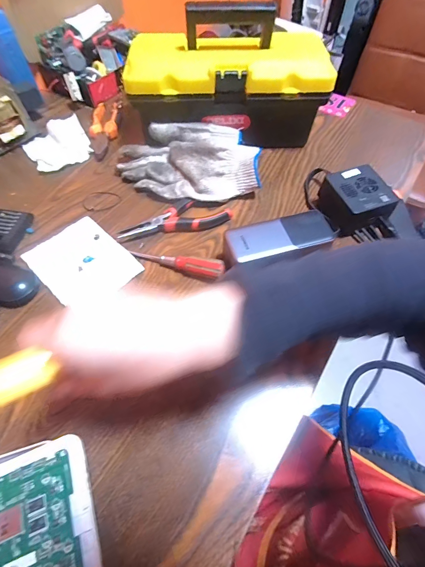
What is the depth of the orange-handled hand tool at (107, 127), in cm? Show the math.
Edge pixels: (105, 103), (98, 161)
Real size across the line of sight ≈ 9.9 cm
Size in the image = √((105 − 98)² + (161 − 103)²) = 58 px
Focal length ≈ 310 px
Depth = focal length × real size / size in the image = 310 × 9.9 / 58 = 52.9 cm
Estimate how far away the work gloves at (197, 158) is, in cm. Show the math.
Edge pixels: (116, 166), (258, 166)
Real size across the line of sight ≈ 21.2 cm
Size in the image = 258 − 116 = 142 px
Depth = focal length × real size / size in the image = 310 × 21.2 / 142 = 46.3 cm
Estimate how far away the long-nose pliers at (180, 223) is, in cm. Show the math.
Edge pixels: (116, 234), (231, 218)
Real size across the line of sight ≈ 16.4 cm
Size in the image = √((231 − 116)² + (234 − 218)²) = 116 px
Depth = focal length × real size / size in the image = 310 × 16.4 / 116 = 43.8 cm
